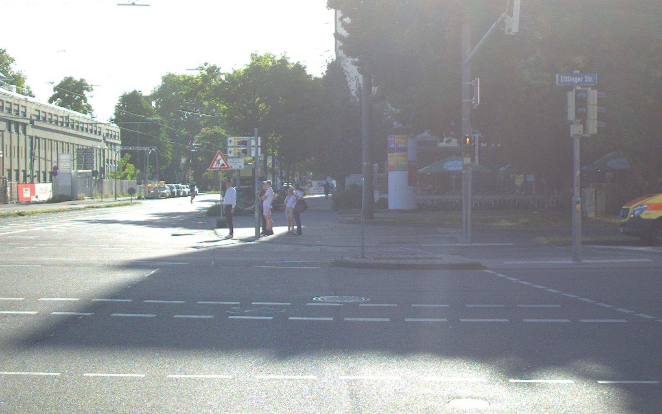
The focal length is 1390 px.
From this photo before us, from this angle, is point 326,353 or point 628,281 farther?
point 628,281

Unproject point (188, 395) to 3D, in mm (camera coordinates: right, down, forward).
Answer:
(-1072, 1403, 10480)

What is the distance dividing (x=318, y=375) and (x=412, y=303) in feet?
22.5

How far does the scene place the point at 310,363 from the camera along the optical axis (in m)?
12.4

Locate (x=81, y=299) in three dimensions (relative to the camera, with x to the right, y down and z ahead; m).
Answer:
(-3.29, 1.20, 18.46)

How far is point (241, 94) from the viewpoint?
251 feet

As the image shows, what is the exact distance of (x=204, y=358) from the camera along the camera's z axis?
12.7 metres

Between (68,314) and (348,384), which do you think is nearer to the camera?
(348,384)

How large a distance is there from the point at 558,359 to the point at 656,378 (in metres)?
1.41

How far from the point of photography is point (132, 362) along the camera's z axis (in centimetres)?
1225

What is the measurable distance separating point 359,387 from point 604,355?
3451mm

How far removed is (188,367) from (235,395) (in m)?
1.59

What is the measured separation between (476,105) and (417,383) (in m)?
29.7

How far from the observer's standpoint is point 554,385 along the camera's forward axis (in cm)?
1131

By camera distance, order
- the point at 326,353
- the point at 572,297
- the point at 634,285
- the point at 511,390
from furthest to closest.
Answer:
1. the point at 634,285
2. the point at 572,297
3. the point at 326,353
4. the point at 511,390

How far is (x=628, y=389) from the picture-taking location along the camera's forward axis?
36.4 ft

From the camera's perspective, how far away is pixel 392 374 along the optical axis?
38.8ft

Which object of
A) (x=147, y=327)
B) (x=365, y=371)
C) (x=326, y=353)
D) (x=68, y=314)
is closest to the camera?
(x=365, y=371)

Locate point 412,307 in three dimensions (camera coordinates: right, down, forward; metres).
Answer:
(1.05, 1.30, 17.97)

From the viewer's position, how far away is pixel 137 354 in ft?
42.4

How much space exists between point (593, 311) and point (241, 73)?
204 feet

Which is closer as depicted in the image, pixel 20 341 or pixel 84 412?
pixel 84 412

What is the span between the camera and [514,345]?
46.1 ft
